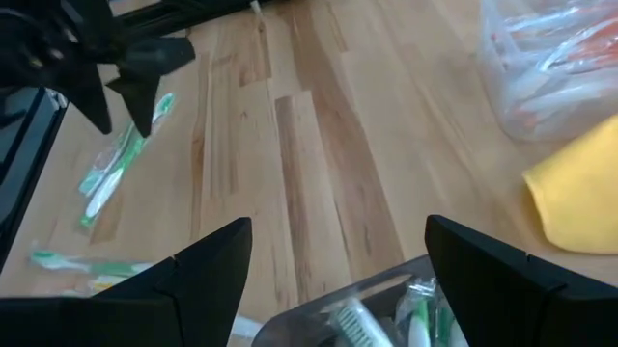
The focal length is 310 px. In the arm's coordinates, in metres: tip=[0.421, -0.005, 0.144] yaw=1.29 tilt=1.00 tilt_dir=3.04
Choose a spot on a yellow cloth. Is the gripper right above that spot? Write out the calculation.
Yellow cloth: at (572, 181)
Where the gripper would land: (369, 282)
Error right in the picture ≈ 0.140 m
Error up in the picture ≈ 0.071 m
Picture right, in the arm's axes = (cos(yaw), sin(yaw)) = (cos(1.29), sin(1.29)) = (0.277, 0.961)
Picture up, in the arm's axes = (-sin(yaw), cos(yaw)) = (-0.961, 0.277)
Move = error right × picture right + error up × picture up = 0.140 × (0.277, 0.961) + 0.071 × (-0.961, 0.277) = (-0.029, 0.154) m
Goal = tip + move = (0.421, -0.005) + (-0.029, 0.154) = (0.392, 0.149) m
Distance to move = √((-0.029)² + 0.154²) = 0.157 m
Lined up (within 0.02 m)? 0.157 ≥ 0.02, so no
